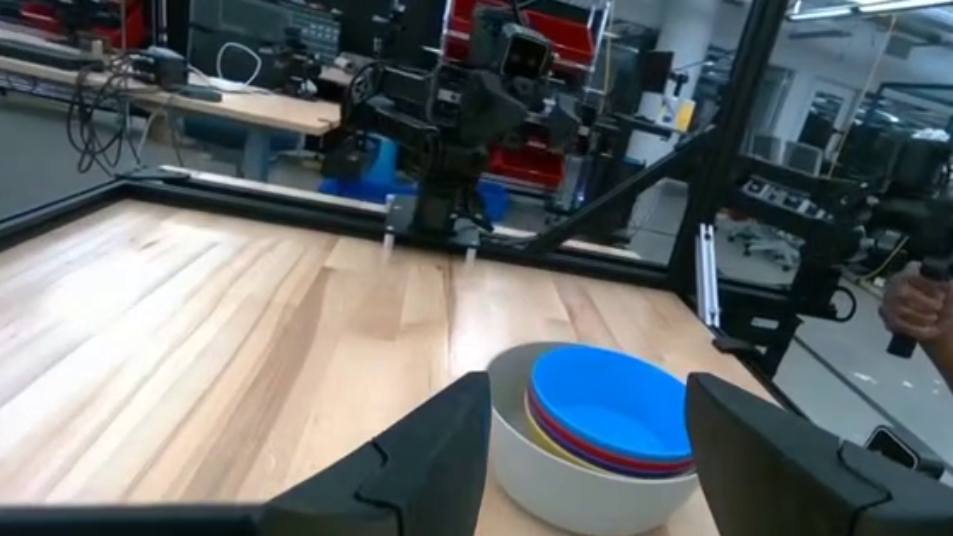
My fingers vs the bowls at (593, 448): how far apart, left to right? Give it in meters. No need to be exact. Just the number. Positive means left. -0.02
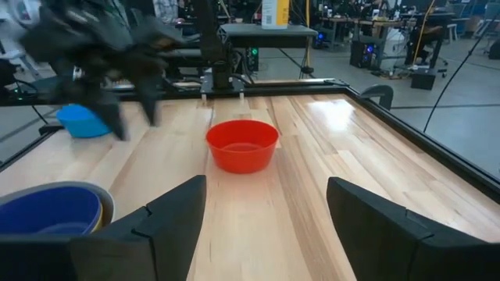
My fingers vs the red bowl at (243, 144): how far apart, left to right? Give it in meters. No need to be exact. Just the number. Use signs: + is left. +0.02
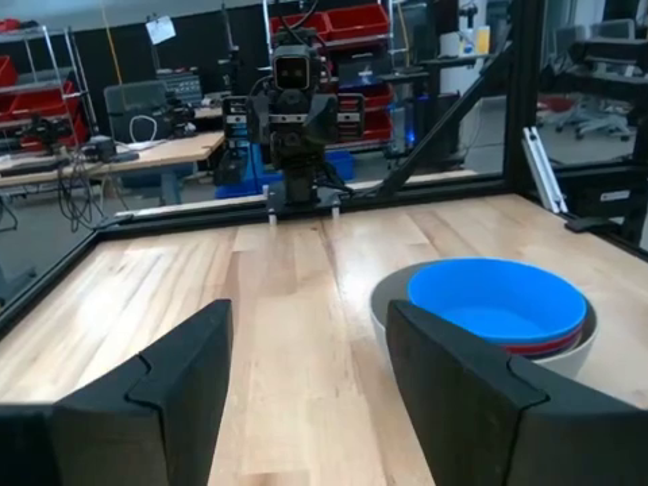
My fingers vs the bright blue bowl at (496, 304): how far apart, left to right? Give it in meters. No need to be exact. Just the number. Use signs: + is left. -0.18
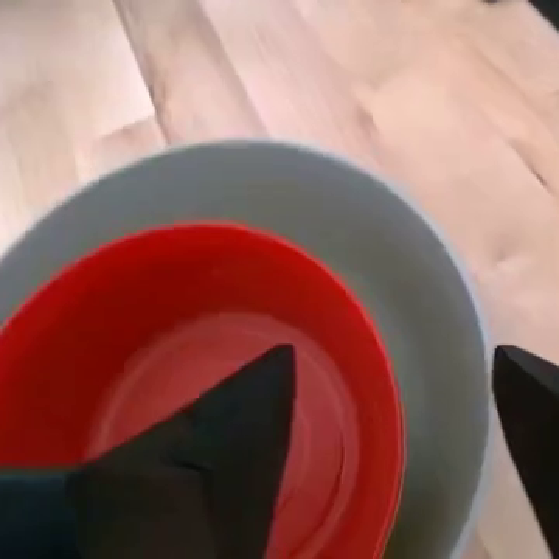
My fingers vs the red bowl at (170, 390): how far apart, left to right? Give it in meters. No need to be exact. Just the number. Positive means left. +0.07
